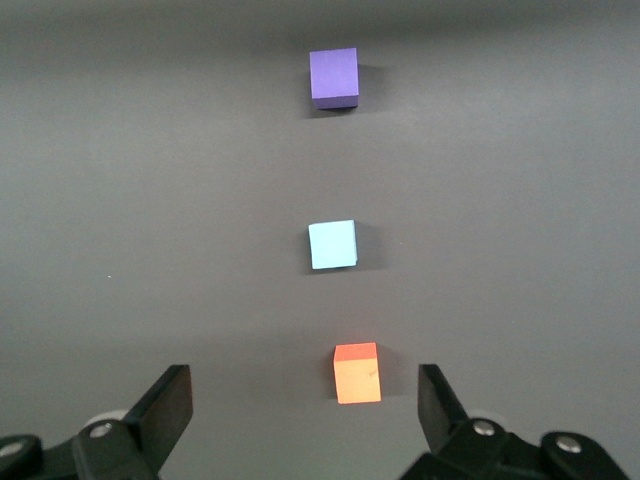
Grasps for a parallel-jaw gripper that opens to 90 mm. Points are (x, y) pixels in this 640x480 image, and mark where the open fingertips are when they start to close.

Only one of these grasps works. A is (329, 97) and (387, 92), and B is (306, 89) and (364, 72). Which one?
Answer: B

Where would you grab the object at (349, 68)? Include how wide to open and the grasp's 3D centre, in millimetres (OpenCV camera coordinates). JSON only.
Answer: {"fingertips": [[306, 83], [364, 79]], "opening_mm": 81, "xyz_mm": [18, -221, 532]}

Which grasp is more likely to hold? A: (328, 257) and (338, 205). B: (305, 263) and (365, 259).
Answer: B

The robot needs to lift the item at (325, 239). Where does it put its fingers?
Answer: [[306, 244], [362, 240]]

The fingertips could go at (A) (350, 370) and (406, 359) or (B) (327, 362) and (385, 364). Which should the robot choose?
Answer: B

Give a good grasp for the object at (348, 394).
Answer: [[330, 373], [384, 370]]

